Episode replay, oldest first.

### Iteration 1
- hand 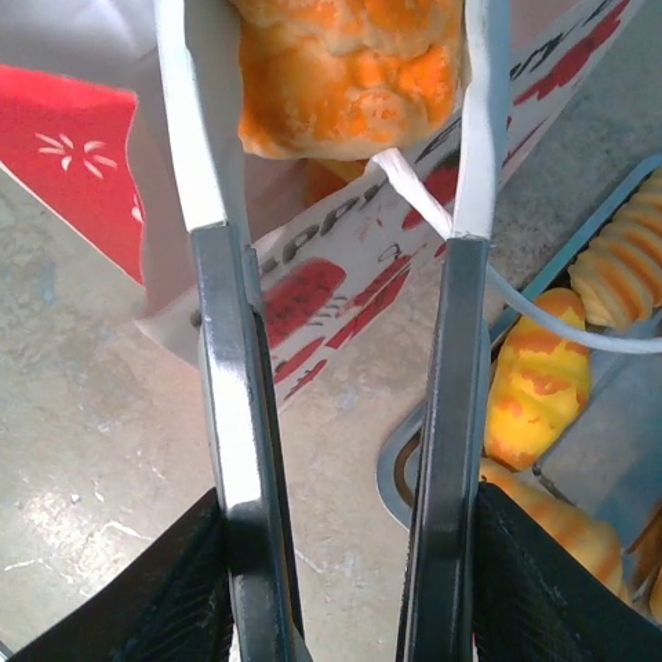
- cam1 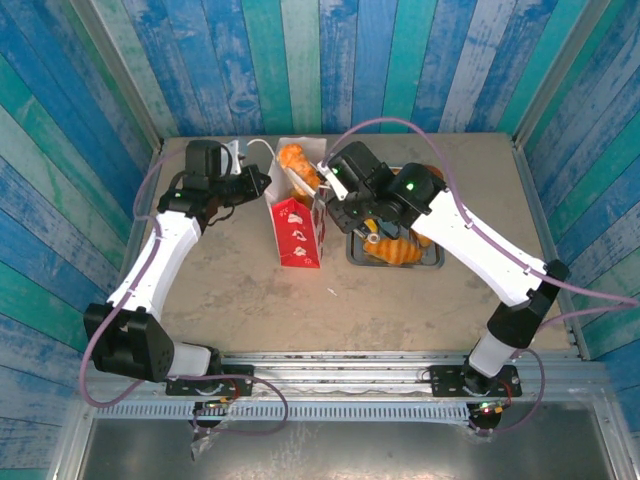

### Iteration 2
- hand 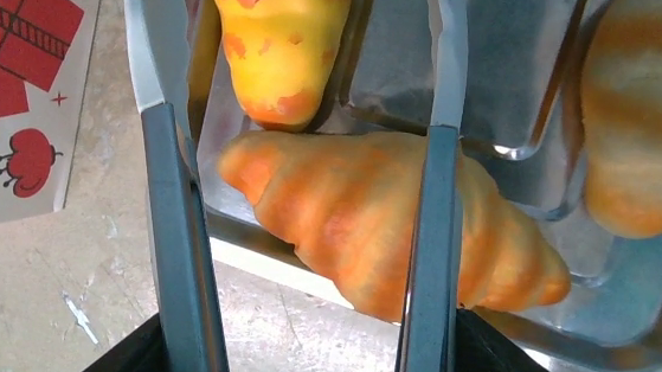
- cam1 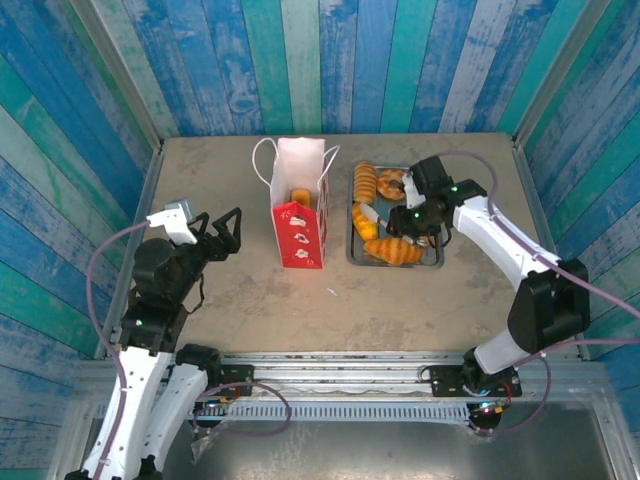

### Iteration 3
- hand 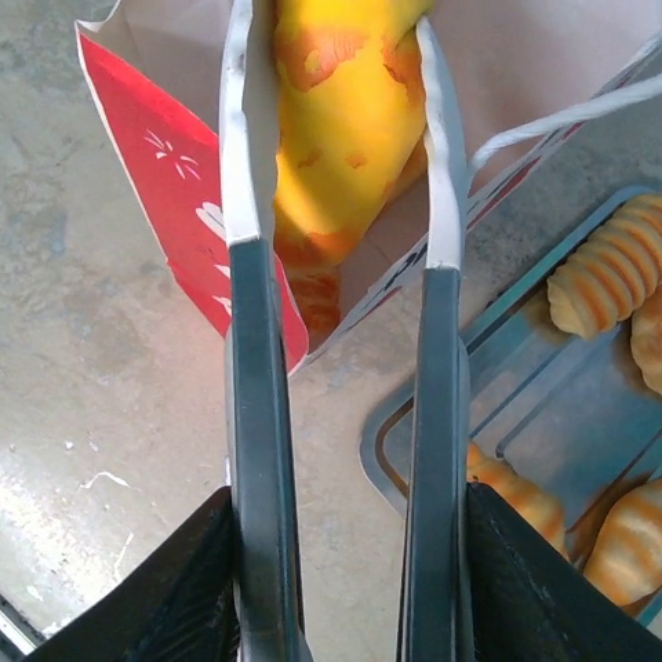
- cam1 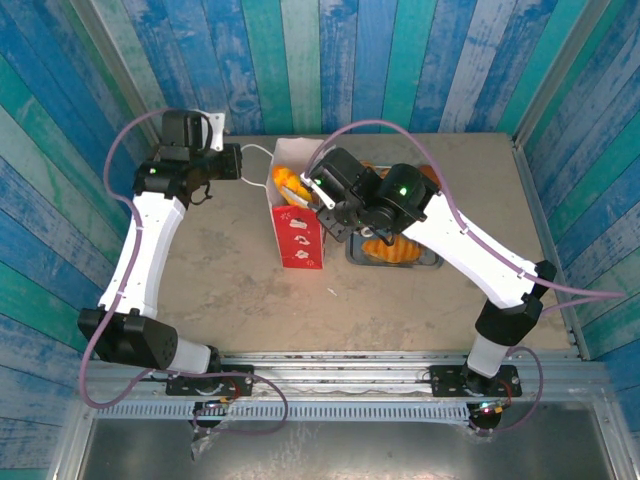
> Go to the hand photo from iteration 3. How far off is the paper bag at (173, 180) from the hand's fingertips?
About 14.3 cm.
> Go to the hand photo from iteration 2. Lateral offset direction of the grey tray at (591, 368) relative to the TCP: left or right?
Right.
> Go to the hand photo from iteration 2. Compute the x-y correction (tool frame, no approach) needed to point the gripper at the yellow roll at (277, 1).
Left 1.5 cm / up 4.9 cm.
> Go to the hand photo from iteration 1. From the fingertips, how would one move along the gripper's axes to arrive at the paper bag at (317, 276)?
Left 1.2 cm / up 0.2 cm / forward 10.4 cm.
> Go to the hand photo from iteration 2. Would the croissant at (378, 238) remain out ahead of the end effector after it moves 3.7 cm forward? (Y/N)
Y.
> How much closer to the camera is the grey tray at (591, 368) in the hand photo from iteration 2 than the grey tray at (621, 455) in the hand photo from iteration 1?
18.2 cm.
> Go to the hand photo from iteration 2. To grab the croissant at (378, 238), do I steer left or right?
Right.
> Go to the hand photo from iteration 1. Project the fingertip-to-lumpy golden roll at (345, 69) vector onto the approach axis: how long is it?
About 5.0 cm.
